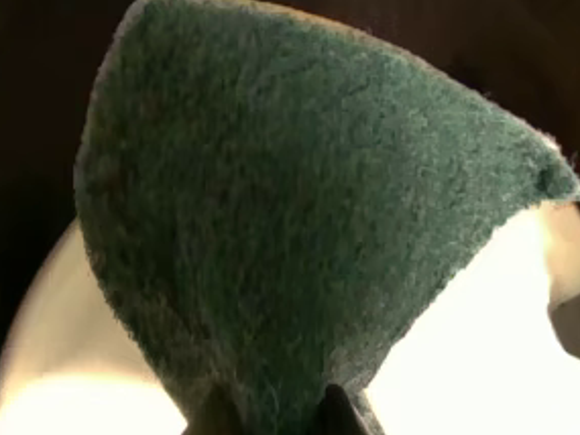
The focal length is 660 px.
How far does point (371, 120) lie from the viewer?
3.92 inches

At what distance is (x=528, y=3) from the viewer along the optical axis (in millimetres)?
214

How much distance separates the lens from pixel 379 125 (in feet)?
0.33

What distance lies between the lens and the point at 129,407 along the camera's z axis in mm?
168

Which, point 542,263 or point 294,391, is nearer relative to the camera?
point 294,391

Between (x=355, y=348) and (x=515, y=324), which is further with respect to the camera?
(x=515, y=324)

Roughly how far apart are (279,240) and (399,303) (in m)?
0.02

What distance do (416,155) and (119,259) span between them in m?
0.05

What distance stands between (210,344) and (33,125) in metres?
0.09

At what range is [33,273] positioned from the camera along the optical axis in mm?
160

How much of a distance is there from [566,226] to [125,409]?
0.14 metres

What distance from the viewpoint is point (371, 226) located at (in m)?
0.10

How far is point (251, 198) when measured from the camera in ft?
0.32

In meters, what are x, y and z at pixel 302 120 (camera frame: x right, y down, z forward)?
(0.002, -0.014, 0.098)

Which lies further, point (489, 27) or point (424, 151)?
point (489, 27)

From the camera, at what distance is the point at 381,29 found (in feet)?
0.63

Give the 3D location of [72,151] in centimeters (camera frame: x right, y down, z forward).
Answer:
(-5.4, -1.7, 16.3)

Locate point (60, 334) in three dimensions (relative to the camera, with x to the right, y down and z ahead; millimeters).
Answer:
(-55, 28, 158)

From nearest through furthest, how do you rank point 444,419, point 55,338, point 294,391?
1. point 294,391
2. point 55,338
3. point 444,419

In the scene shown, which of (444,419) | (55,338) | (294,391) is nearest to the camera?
(294,391)

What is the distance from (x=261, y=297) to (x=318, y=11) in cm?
11.4

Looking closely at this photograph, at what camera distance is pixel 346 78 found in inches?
3.92

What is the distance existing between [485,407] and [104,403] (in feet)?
0.38
